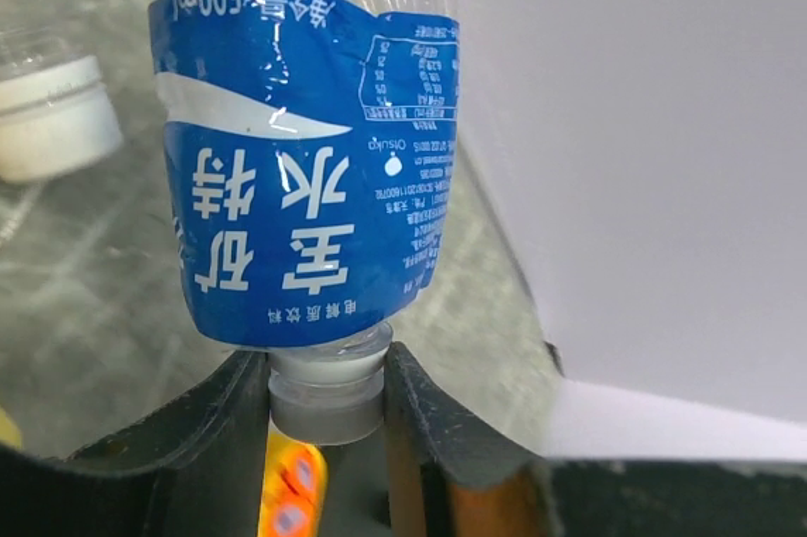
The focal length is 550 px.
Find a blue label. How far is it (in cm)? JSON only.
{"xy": [309, 130], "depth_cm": 9.0}
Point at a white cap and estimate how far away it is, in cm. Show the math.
Pixel: (47, 123)
Endpoints: (26, 75), (52, 174)
Size in the image = √((52 - 26)² + (174 - 75)²) = 102 px
True size ≈ 2.5 cm
Distance from the camera = focal length × true size / size in the image = 550 × 2.5 / 102 = 13.5 cm
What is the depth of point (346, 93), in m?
0.09
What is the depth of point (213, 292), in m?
0.10
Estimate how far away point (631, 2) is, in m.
0.26
